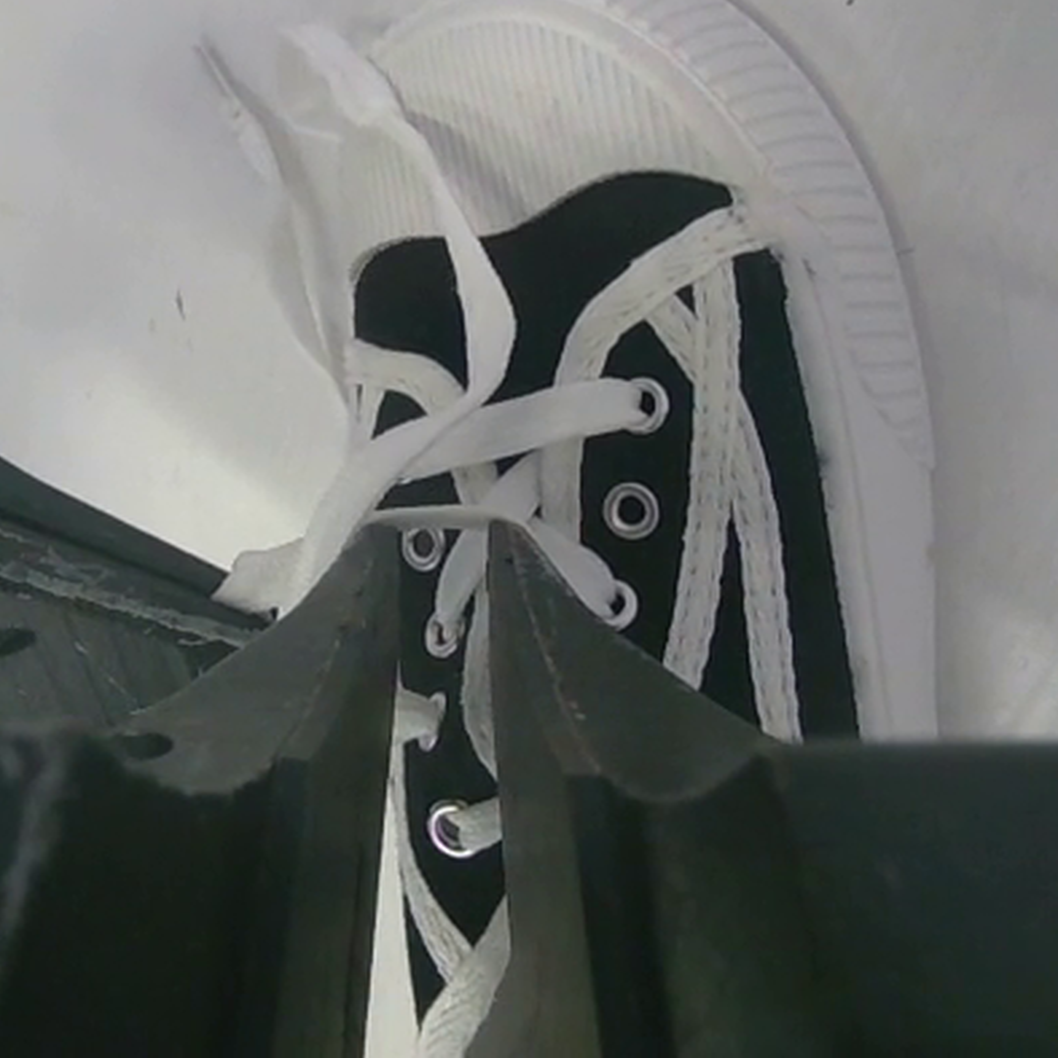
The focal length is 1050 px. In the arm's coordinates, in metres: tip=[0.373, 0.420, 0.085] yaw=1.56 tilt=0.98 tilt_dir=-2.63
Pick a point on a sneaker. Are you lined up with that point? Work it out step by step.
Sneaker: at (600, 304)
Spot straight below the gripper: (657, 493)
Offset right in the image ≈ 0.012 m, after correcting for the viewing angle (in raw pixels, the point is left of the landing spot)
Offset up in the image ≈ 0.035 m
Image right, in the arm's axes = (cos(yaw), sin(yaw)) = (cos(1.56), sin(1.56)) = (0.011, 1.000)
Image up, in the arm's axes = (-sin(yaw), cos(yaw)) = (-1.000, 0.011)
Move = offset right * image right + offset up * image up = 0.012 * (0.011, 1.000) + 0.035 * (-1.000, 0.011) = (-0.035, 0.012) m
New position = tip + move = (0.373, 0.420) + (-0.035, 0.012) = (0.338, 0.432) m
Length of the move = sqrt((-0.035)^2 + 0.012^2) = 0.037 m
Lined up (within 0.02 m)? 0.037 >= 0.02, so no
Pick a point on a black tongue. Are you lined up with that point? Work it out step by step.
Black tongue: at (559, 259)
Spot straight below the gripper: (657, 493)
Offset right in the image ≈ 0.003 m
Offset up in the image ≈ 0.043 m
Image right, in the arm's axes = (cos(yaw), sin(yaw)) = (cos(1.56), sin(1.56)) = (0.011, 1.000)
Image up, in the arm's axes = (-sin(yaw), cos(yaw)) = (-1.000, 0.011)
Move = offset right * image right + offset up * image up = 0.003 * (0.011, 1.000) + 0.043 * (-1.000, 0.011) = (-0.043, 0.003) m
New position = tip + move = (0.373, 0.420) + (-0.043, 0.003) = (0.330, 0.423) m
Length of the move = sqrt((-0.043)^2 + 0.003^2) = 0.043 m
Lined up (within 0.02 m)? 0.043 >= 0.02, so no
